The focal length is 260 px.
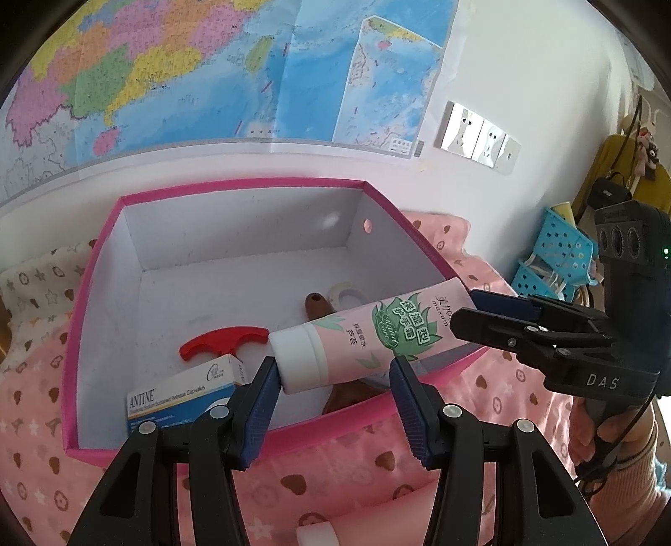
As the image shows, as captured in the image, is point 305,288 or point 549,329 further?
point 305,288

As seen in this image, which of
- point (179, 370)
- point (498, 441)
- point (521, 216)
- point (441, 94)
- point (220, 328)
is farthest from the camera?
point (521, 216)

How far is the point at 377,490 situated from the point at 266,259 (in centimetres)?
28.4

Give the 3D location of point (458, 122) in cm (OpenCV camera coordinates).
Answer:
(19.3, -27.5, 30.8)

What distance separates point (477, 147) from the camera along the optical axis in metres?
0.356

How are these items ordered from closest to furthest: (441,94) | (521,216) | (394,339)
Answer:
(394,339) → (441,94) → (521,216)

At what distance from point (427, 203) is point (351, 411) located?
1.324ft

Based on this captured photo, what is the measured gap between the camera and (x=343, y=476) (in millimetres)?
172

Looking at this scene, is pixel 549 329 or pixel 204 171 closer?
pixel 549 329

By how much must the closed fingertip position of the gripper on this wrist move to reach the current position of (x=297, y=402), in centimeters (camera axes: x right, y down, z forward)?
(-3.4, 5.8, 7.9)

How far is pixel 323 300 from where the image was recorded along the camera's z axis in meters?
0.271

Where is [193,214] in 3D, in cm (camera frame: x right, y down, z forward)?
(-15.5, -8.7, 23.9)

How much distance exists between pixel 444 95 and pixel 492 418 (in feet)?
1.415

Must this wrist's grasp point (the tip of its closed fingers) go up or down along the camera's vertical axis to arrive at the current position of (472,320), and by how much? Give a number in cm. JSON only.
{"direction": "up", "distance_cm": 2.1}

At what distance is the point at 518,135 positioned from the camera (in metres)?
0.363

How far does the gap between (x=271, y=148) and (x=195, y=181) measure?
96 mm

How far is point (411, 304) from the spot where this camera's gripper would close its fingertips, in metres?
0.057

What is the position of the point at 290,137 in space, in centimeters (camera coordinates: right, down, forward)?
(-5.4, -18.4, 25.7)

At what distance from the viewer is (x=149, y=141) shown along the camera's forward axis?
185 millimetres

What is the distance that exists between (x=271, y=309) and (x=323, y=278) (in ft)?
0.268

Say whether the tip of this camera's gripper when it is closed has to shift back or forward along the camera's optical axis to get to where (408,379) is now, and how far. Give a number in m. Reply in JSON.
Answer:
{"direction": "back", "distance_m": 0.034}

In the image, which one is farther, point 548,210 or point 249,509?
point 548,210

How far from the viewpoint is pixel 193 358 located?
0.204 meters

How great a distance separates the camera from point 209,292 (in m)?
0.263

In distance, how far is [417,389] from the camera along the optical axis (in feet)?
0.293

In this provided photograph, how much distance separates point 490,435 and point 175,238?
0.316 meters

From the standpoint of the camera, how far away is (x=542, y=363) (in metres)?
0.091
